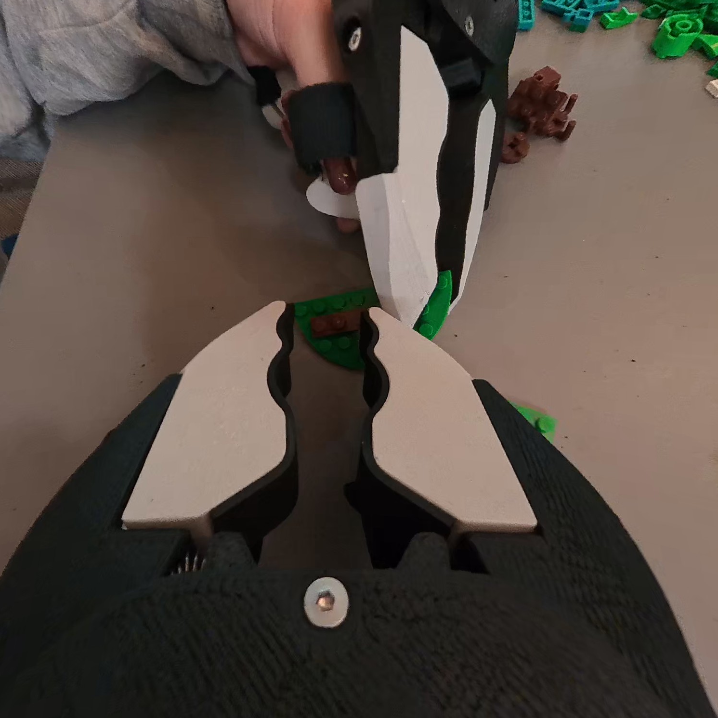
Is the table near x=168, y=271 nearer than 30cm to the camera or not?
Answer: Yes.
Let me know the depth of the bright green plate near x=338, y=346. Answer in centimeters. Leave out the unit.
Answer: 15.3
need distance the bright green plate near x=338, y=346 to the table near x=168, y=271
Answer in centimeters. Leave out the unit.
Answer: 9.4
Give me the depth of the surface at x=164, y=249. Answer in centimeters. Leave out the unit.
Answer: 18.0
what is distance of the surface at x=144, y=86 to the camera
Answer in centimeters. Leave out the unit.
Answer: 22.0
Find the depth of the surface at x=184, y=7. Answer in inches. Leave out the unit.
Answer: 6.3
